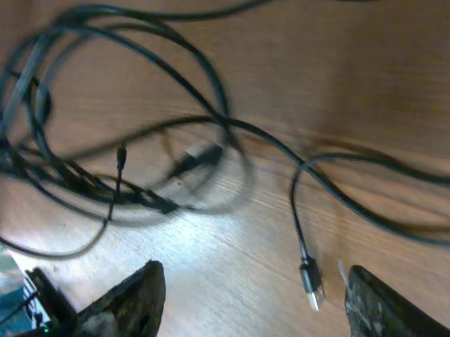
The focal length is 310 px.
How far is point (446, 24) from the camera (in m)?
0.15
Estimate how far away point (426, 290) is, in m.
0.16
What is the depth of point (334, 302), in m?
0.19
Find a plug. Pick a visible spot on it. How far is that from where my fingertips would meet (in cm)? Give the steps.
Where the fingertips would meet: at (257, 279), depth: about 9.5 cm
Plug: at (309, 268), depth: about 19.4 cm
Forward = object depth - fingertip depth = 19.4 - 9.5 = 9.9 cm
Right of the fingertips: about 3.3 cm
Down from the fingertips: about 3.0 cm
Total distance = sqrt(forward^2 + right^2 + down^2) = sqrt(9.9^2 + 3.3^2 + 3.0^2) = 10.9 cm
